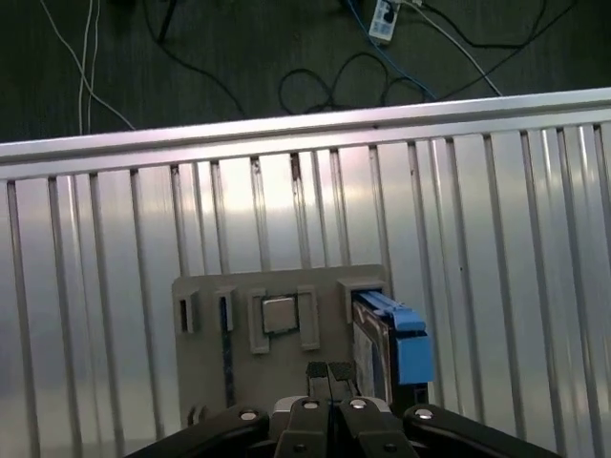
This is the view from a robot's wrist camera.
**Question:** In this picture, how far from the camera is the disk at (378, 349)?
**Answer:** 24.4 centimeters.

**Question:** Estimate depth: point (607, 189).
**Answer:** 39.4 centimeters.

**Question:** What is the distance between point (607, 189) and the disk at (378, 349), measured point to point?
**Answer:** 33.3 centimeters.

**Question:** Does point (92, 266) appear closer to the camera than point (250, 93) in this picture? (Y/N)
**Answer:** Y.

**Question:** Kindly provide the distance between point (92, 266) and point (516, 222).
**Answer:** 43.0 centimeters.

